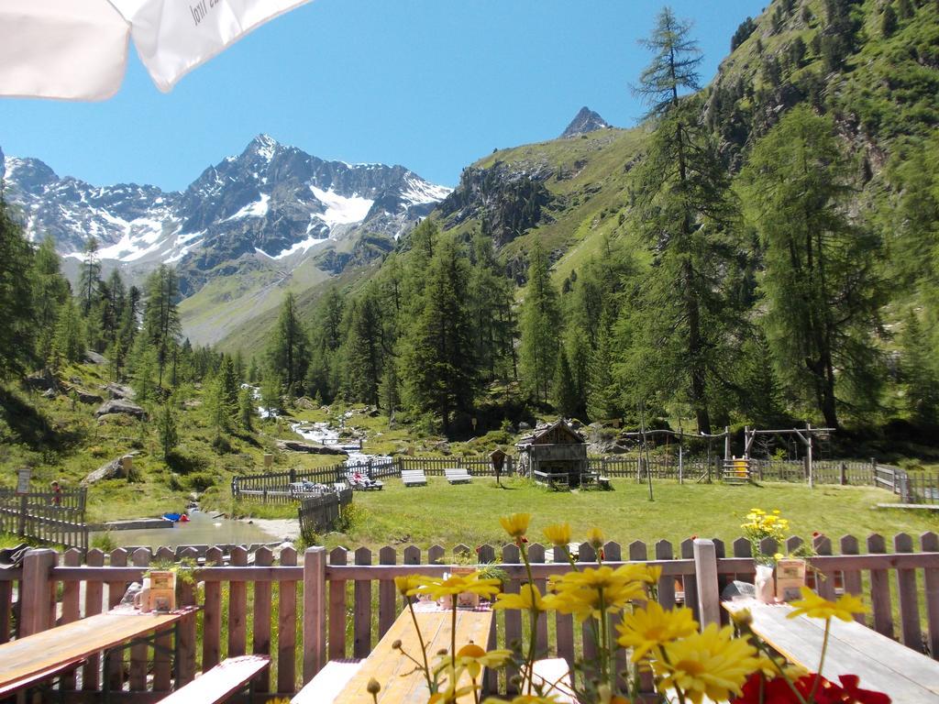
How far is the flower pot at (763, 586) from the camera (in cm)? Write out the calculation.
Edge pixels: (764, 564), (764, 603)
True size ≈ 29.2 cm
Apparent size = 603 - 564 = 39 px
Focal length ≈ 590 px
Depth = focal length · true size / apparent size = 590 · 29.2 / 39 = 441.7 cm
